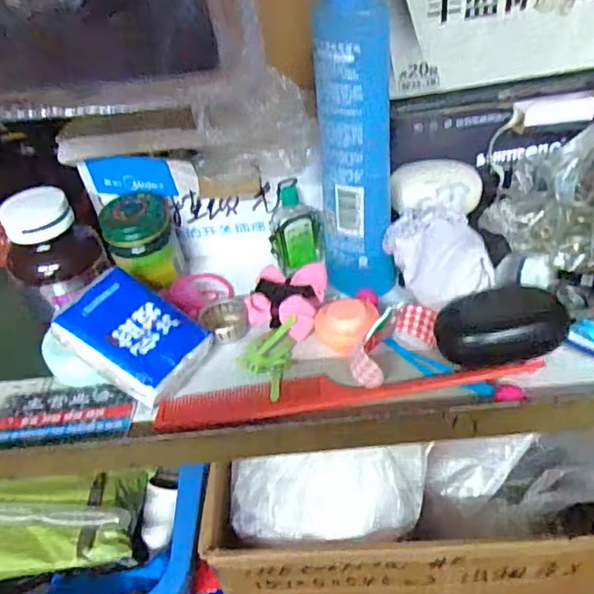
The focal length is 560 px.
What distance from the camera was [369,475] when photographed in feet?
1.505

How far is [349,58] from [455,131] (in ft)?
0.413

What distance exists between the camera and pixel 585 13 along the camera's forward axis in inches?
12.84

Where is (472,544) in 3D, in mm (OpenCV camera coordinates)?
(136, 191, 428)

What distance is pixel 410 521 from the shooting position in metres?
0.474

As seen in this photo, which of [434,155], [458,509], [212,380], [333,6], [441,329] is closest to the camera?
[333,6]

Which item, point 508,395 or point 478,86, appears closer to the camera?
point 508,395

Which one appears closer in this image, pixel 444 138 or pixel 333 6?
pixel 333 6

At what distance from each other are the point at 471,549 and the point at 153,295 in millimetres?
311

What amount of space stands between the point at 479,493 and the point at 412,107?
0.369 metres

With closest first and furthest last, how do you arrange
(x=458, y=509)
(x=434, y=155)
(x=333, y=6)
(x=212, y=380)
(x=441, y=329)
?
(x=333, y=6) → (x=441, y=329) → (x=212, y=380) → (x=434, y=155) → (x=458, y=509)

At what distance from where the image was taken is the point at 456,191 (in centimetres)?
32.5

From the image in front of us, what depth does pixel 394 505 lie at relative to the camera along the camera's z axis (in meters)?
0.460

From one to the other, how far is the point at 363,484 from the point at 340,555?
0.188 ft

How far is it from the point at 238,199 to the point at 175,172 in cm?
4.5

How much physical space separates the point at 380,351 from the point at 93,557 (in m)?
0.371

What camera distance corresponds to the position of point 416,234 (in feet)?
1.053

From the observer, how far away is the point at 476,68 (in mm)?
348

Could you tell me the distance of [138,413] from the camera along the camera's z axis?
31.0 centimetres

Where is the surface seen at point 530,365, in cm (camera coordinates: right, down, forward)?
(11.9, 3.5, 28.3)

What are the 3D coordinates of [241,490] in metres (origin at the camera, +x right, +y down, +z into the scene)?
(-0.050, 0.173, 0.494)

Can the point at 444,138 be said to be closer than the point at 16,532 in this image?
Yes

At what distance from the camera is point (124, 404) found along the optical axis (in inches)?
12.37
